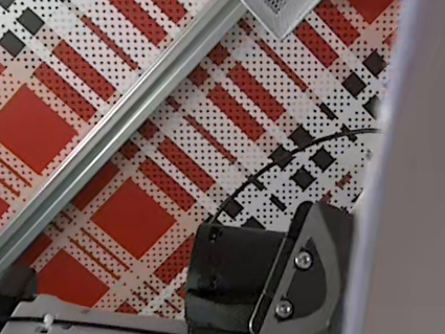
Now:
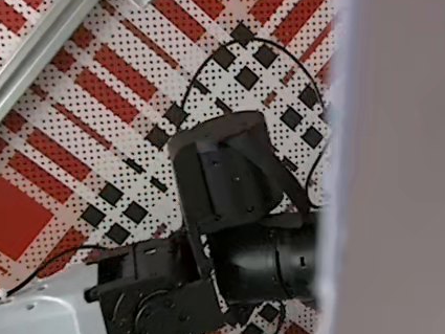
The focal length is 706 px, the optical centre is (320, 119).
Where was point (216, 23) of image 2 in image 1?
[349, 50]
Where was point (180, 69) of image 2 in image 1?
[309, 92]
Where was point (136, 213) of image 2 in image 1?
[254, 228]
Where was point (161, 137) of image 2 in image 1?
[284, 159]
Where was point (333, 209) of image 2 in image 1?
moved
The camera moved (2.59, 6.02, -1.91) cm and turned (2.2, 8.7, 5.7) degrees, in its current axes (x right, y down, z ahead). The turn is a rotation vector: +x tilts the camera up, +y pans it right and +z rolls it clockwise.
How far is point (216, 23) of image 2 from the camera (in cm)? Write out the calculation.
Same point in image 1: (349, 50)
Lens distortion: small, but non-square pixels can throw off triangulation
Depth ≈ 76.2 cm
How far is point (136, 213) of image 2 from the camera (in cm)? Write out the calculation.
Same point in image 1: (254, 228)
Lens distortion: small, but non-square pixels can throw off triangulation
Depth ≈ 79.8 cm
